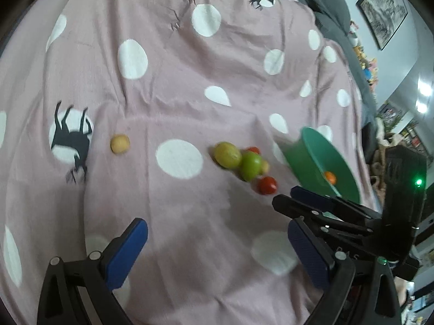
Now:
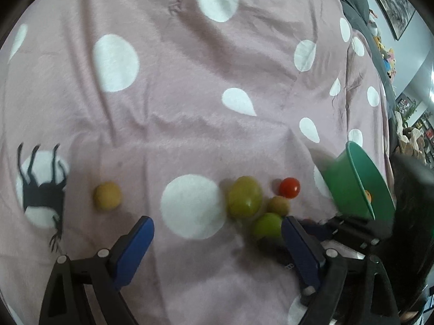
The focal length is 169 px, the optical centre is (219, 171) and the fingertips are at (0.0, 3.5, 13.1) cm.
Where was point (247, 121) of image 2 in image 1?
[222, 109]
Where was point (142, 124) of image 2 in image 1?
[147, 103]
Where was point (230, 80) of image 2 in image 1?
[211, 79]
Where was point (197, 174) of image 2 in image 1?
[182, 140]
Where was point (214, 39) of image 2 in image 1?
[201, 49]
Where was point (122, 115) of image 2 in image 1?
[134, 95]
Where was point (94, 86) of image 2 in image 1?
[116, 72]
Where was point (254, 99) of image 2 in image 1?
[229, 94]
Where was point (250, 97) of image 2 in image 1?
[226, 93]
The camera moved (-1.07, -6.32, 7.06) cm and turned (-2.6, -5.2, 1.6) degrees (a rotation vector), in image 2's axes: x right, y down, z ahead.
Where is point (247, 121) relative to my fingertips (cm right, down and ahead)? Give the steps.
In image 1: (222, 109)
Lens distortion: too large to triangulate
Depth: about 22.1 cm
Right of the camera: about 3.8 cm
Down from the camera: about -6.9 cm
Offset = (right, down, depth) - fingertips = (3.8, -6.9, 22.1) - (0.0, 3.5, 13.1) = (3.8, -10.4, 9.0) cm
Between the fingers? no
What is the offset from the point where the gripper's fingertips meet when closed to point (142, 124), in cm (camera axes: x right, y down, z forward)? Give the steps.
In image 1: (147, 103)
Lens distortion: too large to triangulate
Depth: about 16.5 cm
Right of the camera: about -8.4 cm
Down from the camera: about -5.1 cm
Offset = (right, down, depth) - fingertips = (-8.4, -5.1, 16.5) - (0.0, 3.5, 13.1) = (-8.4, -8.6, 3.4) cm
Between the fingers? no
